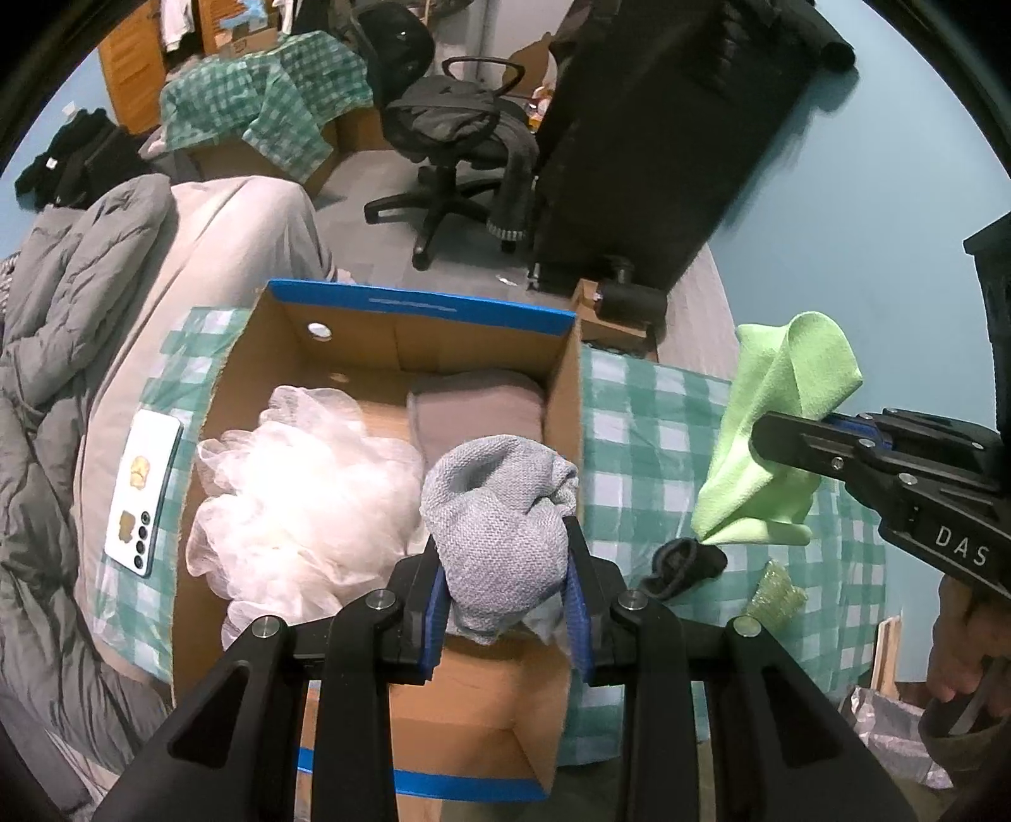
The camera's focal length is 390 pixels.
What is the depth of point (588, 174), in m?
0.80
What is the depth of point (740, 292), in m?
0.80
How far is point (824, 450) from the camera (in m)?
0.10
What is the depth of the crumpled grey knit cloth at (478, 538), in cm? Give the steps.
Actual size ~ 3.6 cm
Opposite edges: (430, 535), (568, 544)
Size in the image = sqrt((568 - 430)**2 + (544 - 535)**2) = 138 px
Distance = focal length * actual size / size in the image = 390 * 3.6 / 138 = 10.2 cm
